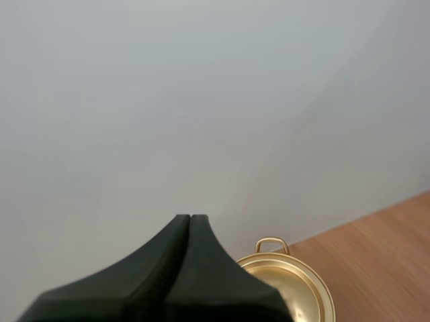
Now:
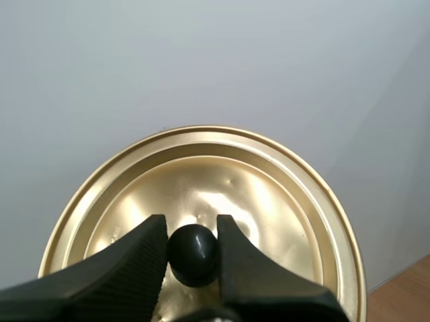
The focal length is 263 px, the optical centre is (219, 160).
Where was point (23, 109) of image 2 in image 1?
out of view
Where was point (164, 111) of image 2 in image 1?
out of view
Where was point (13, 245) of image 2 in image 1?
out of view
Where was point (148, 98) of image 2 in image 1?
out of view
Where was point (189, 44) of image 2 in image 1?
out of view
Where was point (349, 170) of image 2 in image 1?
[418, 11]
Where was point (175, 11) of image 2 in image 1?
out of view
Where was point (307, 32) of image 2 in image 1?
out of view
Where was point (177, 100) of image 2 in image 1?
out of view
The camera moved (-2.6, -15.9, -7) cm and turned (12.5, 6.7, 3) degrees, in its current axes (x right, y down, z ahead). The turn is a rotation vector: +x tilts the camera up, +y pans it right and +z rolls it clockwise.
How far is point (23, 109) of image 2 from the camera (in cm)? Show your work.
In image 1: out of view, so can't triangulate
Depth by eye ≈ 30.4 cm
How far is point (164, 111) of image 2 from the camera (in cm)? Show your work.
In image 1: out of view, so can't triangulate
Depth by eye ≈ 36.6 cm
